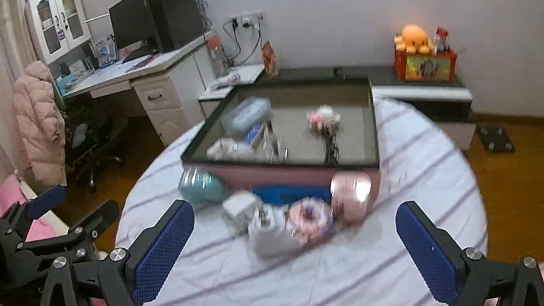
Test: the rose-gold tin width greater than 0.068 m? Reply YES or NO.
Answer: NO
Looking at this photo, what's the depth of the white plug (metres)? Digits only.
Answer: 0.283
distance camera the rose-gold tin
[metres] Digits only.
Answer: 0.246
